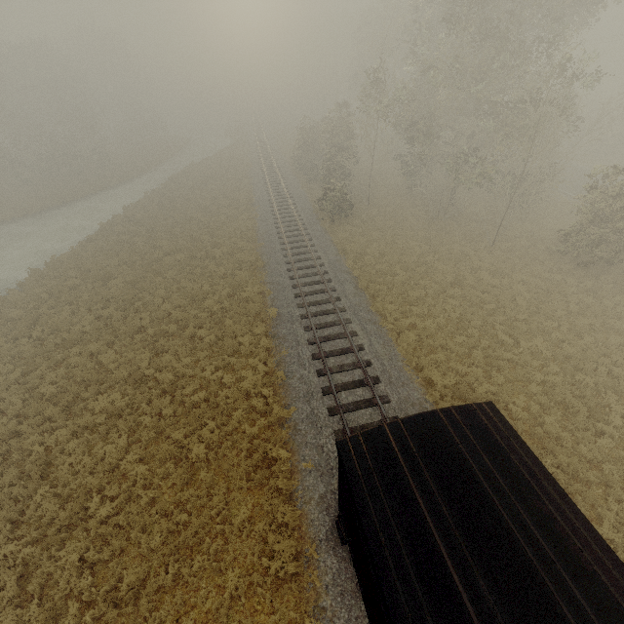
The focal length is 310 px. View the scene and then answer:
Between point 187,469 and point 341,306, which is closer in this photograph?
point 187,469

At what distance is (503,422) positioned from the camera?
6250 millimetres

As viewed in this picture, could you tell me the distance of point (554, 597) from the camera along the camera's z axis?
409 cm

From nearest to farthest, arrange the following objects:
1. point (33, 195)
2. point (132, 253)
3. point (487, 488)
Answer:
point (487, 488) → point (132, 253) → point (33, 195)

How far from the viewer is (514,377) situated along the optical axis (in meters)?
13.7

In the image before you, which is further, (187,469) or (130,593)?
(187,469)

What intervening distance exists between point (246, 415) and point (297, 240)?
14.7 m

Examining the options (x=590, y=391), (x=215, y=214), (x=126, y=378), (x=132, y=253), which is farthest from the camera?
(x=215, y=214)

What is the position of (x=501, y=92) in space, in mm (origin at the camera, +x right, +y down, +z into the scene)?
(12897, -14953, 21219)

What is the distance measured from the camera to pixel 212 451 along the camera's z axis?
1142 centimetres

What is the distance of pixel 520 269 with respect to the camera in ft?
65.9

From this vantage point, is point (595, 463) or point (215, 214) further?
point (215, 214)

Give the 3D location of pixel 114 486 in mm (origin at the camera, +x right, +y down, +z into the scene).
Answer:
(-6813, 6005, 10766)

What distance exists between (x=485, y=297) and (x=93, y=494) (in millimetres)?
19679

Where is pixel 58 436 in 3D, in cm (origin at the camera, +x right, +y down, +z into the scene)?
(-995, 487, 1222)

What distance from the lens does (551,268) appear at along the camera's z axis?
20031 mm

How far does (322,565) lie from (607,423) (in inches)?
454

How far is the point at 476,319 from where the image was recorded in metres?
16.3

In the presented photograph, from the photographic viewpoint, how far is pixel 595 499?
982 centimetres

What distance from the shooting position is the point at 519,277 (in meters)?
19.6
